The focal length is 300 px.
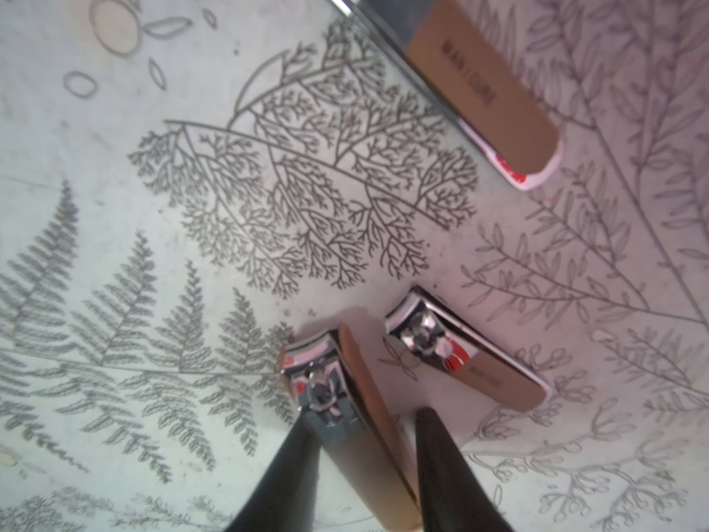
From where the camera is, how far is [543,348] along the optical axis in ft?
0.274

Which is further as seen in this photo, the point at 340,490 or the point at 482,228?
the point at 340,490

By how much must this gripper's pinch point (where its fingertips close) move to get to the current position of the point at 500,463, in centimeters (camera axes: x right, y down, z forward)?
(4.7, 1.6, 0.8)

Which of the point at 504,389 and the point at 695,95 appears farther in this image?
the point at 504,389

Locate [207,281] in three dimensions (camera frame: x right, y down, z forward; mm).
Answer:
(-39, 4, 80)

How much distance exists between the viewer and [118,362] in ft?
0.305

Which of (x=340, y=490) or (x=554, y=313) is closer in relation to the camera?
(x=554, y=313)

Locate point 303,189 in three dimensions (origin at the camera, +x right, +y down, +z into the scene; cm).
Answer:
(-1.2, -1.6, 6.9)

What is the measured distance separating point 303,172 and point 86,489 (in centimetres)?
14.4

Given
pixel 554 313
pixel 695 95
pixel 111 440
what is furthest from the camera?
pixel 111 440

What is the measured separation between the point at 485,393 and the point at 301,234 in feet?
0.214

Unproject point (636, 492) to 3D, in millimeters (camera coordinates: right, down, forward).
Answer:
(105, 78, 108)

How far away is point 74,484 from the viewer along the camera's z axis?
0.118 m

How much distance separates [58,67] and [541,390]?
136 millimetres

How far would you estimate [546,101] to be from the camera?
0.195 feet

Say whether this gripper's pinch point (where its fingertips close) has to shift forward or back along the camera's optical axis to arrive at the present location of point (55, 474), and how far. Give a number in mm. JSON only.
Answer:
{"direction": "forward", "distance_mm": 21}

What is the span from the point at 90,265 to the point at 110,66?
46 mm

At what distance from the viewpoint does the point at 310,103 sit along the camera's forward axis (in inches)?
2.45

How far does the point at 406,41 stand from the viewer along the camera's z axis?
4.8 cm

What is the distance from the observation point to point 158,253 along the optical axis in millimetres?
78

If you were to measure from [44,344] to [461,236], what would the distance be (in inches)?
4.80

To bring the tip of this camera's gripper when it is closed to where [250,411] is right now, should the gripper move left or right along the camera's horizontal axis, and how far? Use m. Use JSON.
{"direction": "left", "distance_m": 0.038}

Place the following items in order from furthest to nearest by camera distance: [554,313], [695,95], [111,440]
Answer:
[111,440], [554,313], [695,95]

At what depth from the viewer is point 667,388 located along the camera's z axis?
87 millimetres

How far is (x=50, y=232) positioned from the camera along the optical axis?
0.077 m

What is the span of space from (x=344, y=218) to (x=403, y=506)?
9.1 cm

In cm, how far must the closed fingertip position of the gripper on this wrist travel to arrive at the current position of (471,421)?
3.4
